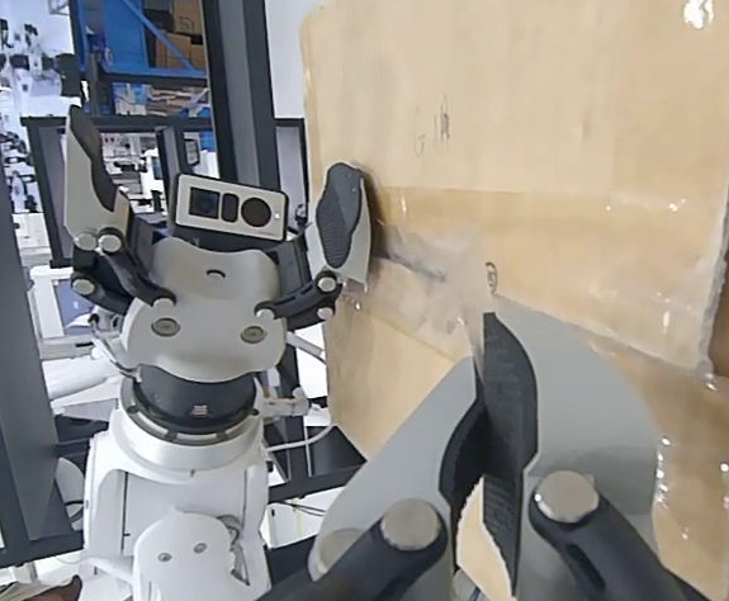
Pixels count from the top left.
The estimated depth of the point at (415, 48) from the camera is 22 cm.
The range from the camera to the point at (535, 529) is 8 cm.
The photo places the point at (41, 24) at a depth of 263 cm.
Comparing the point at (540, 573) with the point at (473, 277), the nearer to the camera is the point at (540, 573).
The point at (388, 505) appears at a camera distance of 9 cm.
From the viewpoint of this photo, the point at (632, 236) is 13 cm away.
